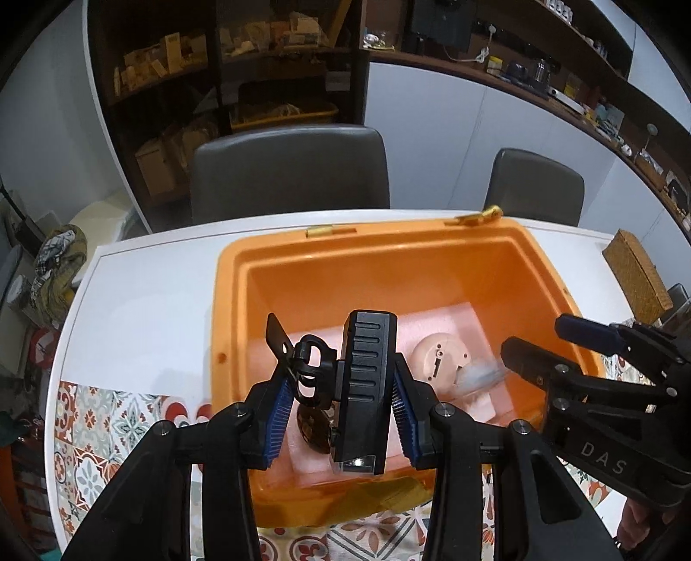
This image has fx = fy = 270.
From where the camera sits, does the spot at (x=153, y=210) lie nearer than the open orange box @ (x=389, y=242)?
no

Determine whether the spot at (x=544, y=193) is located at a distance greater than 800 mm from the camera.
no

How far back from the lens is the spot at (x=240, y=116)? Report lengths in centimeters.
From the lens, the spot at (x=240, y=116) is about 72 cm away.

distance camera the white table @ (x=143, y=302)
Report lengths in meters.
Seen from the camera, the white table @ (x=143, y=302) lies at a depth of 0.32 m.

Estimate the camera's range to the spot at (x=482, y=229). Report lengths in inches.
Measured from the camera, the spot at (x=482, y=229) is 9 in away.

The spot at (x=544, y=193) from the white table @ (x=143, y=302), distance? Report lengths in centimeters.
The 3D distance between the spot at (x=544, y=193) and the white table @ (x=143, y=302) comes to 83 cm.

